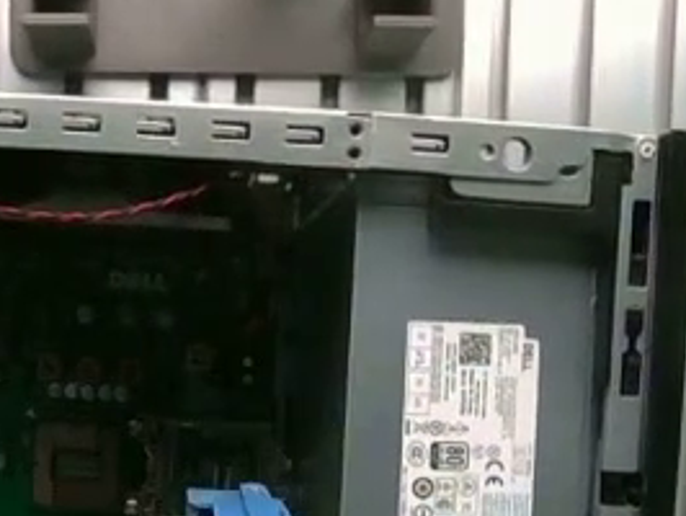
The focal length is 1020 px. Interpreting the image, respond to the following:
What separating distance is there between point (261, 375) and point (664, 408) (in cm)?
18.5

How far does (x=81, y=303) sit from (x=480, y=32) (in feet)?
0.742

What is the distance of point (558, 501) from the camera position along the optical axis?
1.079ft

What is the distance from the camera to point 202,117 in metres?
0.305

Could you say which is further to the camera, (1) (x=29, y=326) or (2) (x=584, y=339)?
(1) (x=29, y=326)

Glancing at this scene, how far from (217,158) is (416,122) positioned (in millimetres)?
60

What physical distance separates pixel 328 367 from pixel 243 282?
107 mm

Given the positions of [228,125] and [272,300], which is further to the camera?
[272,300]

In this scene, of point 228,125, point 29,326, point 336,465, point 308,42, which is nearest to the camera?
point 228,125

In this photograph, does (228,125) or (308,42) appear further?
(308,42)

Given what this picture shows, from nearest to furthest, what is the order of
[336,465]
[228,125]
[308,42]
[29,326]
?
[228,125], [336,465], [29,326], [308,42]

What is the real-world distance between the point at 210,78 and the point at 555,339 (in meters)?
0.224

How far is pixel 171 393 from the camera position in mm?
447

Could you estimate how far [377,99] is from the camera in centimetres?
49.4

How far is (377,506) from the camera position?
12.60 inches

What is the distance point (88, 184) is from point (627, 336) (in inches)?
6.77

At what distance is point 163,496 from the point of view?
1.448ft

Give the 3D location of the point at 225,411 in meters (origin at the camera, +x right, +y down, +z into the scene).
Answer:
(-0.052, 0.068, 0.448)

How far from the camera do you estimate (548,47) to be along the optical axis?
510 mm

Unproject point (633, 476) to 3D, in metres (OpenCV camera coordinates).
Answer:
(0.090, 0.068, 0.327)

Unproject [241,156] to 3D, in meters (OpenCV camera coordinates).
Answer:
(-0.031, -0.030, 0.306)

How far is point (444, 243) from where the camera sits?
330 millimetres

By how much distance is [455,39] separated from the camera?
0.500 m
